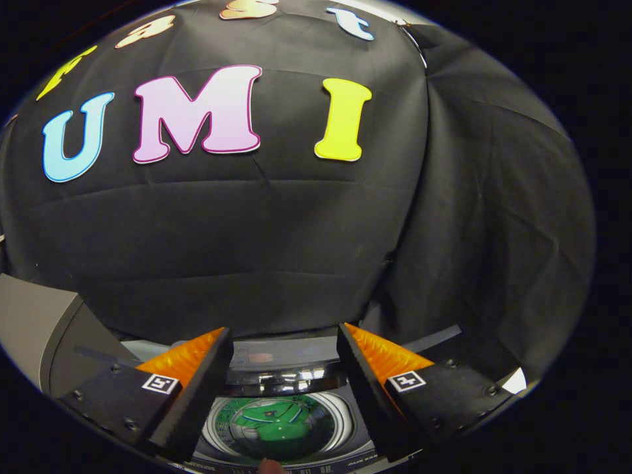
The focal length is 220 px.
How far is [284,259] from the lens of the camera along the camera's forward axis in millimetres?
681

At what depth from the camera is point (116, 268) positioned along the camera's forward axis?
0.48 m

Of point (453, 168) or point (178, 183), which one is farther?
point (453, 168)

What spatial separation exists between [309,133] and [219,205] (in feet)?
1.08

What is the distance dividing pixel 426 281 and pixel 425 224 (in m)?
0.24

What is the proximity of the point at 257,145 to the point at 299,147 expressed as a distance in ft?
0.36

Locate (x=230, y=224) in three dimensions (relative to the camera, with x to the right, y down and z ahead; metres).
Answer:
(-0.239, -0.043, 0.569)

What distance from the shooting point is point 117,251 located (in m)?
0.46

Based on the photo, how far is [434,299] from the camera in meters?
0.69

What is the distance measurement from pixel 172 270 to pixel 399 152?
857 mm

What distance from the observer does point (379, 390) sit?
2.64 inches

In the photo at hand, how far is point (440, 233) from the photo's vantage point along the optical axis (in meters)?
0.66

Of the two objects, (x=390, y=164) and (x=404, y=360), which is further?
(x=390, y=164)

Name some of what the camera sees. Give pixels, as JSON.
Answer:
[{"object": "grey panel", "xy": [34, 329]}, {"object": "washing machine", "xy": [282, 455]}, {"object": "green garment", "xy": [274, 422]}]

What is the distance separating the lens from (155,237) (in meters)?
0.50

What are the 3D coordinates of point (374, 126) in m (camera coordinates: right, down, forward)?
(0.193, -0.386, 0.565)

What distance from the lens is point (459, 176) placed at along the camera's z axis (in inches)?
22.02

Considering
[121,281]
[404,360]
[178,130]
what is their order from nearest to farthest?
[404,360]
[178,130]
[121,281]
